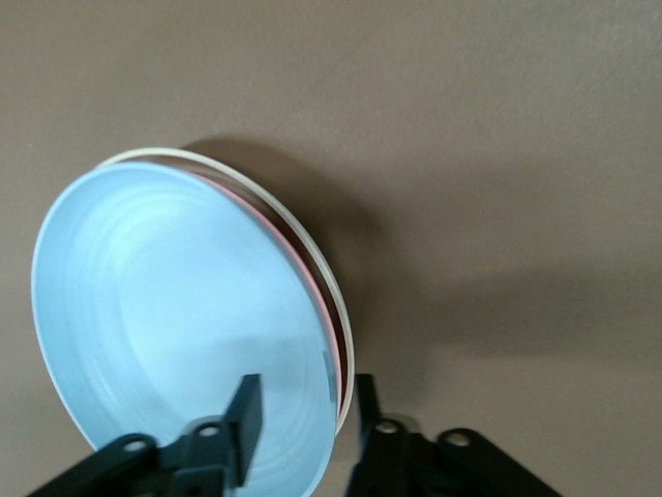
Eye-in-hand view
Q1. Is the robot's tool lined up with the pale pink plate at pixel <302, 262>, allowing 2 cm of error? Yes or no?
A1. no

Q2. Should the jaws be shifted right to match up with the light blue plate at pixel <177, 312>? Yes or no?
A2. no

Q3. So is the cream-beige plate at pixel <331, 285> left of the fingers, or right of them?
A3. right

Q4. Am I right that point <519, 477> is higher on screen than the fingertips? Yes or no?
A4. no

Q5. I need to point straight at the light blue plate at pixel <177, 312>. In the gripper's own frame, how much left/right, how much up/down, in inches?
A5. left 2.9 in / up 0.8 in

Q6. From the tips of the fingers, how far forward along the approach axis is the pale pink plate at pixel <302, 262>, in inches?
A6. 0.4 in

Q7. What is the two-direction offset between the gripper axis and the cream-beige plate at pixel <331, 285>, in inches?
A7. right 0.4 in / up 1.6 in

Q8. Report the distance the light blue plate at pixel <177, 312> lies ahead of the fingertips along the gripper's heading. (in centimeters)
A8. 5.5 cm

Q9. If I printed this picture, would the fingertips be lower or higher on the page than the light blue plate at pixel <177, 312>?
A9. lower

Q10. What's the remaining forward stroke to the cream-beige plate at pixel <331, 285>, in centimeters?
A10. 2.4 cm

